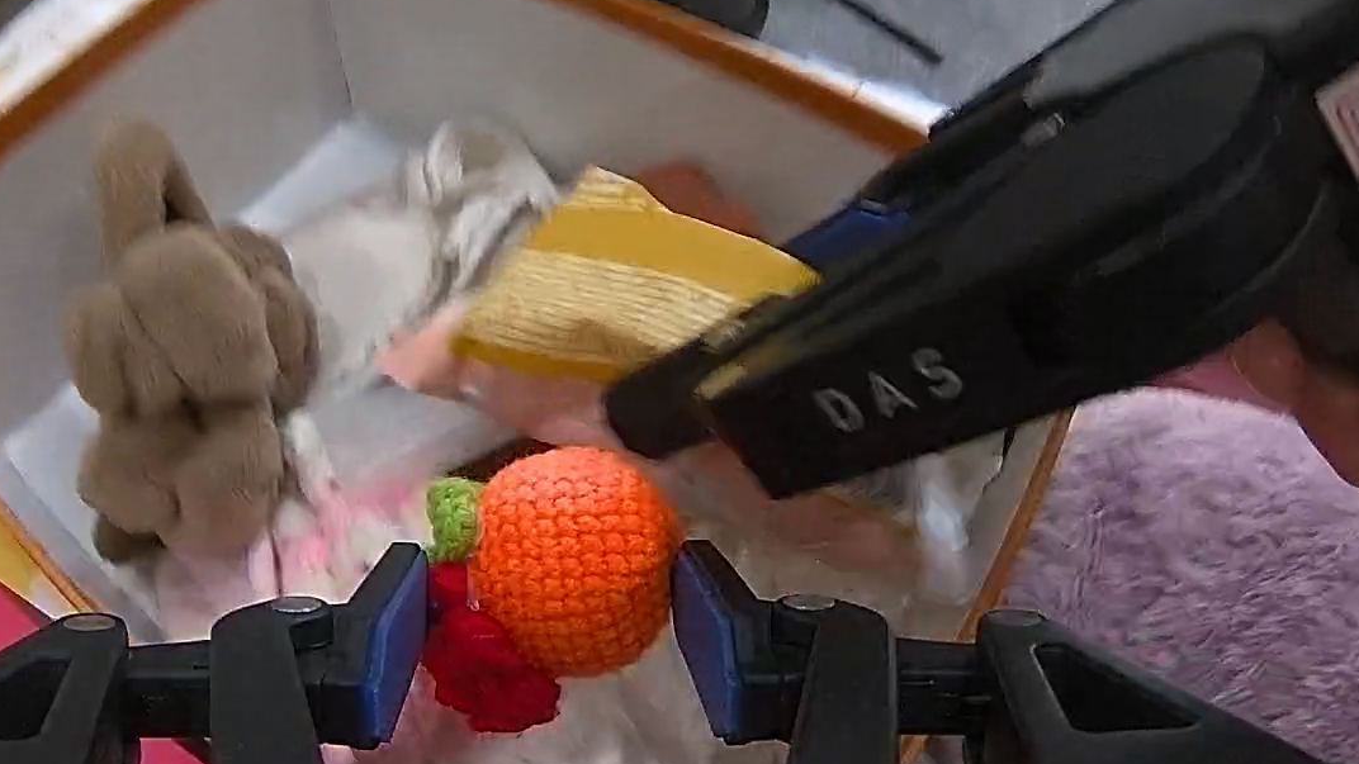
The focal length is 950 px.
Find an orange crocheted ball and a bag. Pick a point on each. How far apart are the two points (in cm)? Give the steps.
Orange crocheted ball: pixel (573, 563), depth ≈ 14.0 cm
Bag: pixel (621, 294), depth ≈ 19.0 cm
Offset in the image plane ≈ 4.4 cm
Depth offset = 19.0 - 14.0 = 5.0 cm
Total distance = √(offset in the image plane² + depth offset²) = √(4.4² + 5.0²) = 6.7 cm
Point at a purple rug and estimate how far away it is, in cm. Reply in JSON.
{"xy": [1319, 636], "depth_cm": 16.6}
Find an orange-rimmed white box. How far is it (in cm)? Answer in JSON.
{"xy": [330, 15], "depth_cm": 35.4}
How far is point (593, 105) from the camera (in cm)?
30.9
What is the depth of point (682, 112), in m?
0.287
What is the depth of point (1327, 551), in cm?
18.0
